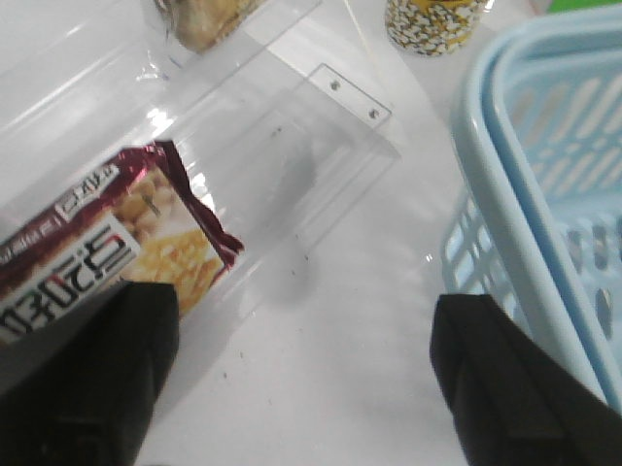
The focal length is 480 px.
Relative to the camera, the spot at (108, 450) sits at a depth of 2.8 inches.
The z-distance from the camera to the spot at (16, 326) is 9.4 inches.
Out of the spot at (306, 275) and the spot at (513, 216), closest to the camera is the spot at (513, 216).
